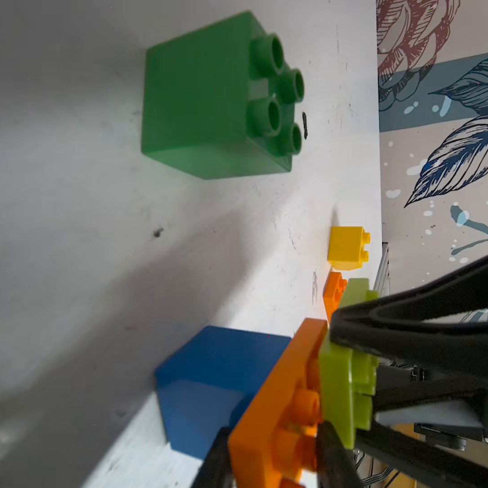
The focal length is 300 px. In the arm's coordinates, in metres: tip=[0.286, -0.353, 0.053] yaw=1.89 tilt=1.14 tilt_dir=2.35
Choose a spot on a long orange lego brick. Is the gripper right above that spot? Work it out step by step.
Long orange lego brick: pixel (276, 421)
Where the gripper would land: (207, 416)
Gap right in the picture ≈ -0.016 m (measured parallel to the ground, though from here the point appears right of the landing spot)
Gap up in the picture ≈ 0.015 m
Picture right, in the arm's axes = (cos(yaw), sin(yaw)) = (cos(1.89), sin(1.89)) = (-0.314, 0.949)
Picture up, in the arm's axes = (-sin(yaw), cos(yaw)) = (-0.949, -0.314)
Move = gap right × picture right + gap up × picture up = -0.016 × (-0.314, 0.949) + 0.015 × (-0.949, -0.314) = (-0.009, -0.020) m
Goal = tip + move = (0.286, -0.353) + (-0.009, -0.020) = (0.277, -0.373) m
Length of the move = √((-0.009)² + (-0.020)²) = 0.022 m
Lined up (within 0.02 m)? 0.022 ≥ 0.02, so no
